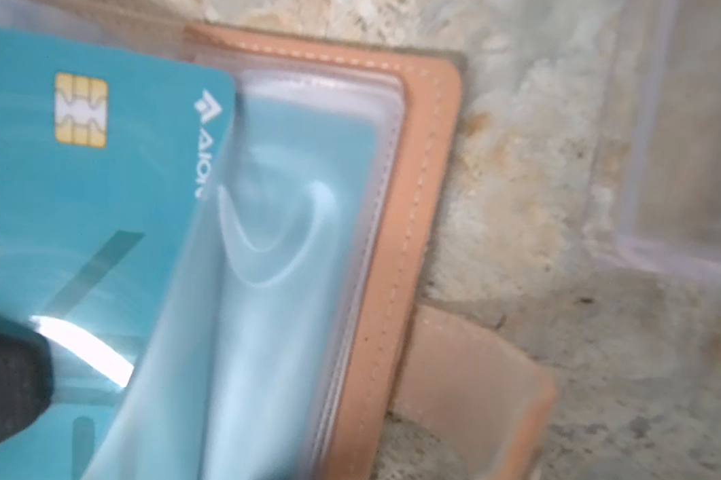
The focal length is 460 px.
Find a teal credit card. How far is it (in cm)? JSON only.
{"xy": [59, 142], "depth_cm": 8.3}
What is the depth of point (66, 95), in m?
0.082
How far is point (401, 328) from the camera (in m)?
0.094
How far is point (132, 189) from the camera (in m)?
0.088
